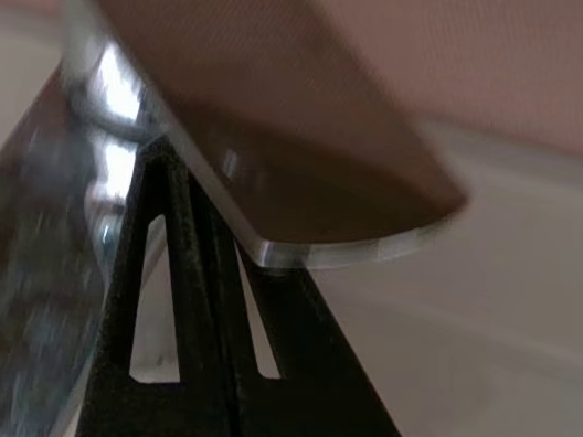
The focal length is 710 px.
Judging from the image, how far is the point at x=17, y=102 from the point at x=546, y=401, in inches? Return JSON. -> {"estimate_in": 8.2}
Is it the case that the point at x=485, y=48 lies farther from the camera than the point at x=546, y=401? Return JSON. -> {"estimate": false}
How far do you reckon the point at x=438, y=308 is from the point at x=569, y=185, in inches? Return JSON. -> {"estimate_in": 2.6}
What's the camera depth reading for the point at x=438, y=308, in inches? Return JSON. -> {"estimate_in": 10.3}
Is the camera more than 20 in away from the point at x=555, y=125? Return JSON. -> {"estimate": false}
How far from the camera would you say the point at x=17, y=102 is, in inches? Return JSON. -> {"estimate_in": 9.4}
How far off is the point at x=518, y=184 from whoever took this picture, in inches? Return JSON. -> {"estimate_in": 8.7}
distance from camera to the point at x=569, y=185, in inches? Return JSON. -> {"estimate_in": 8.6}
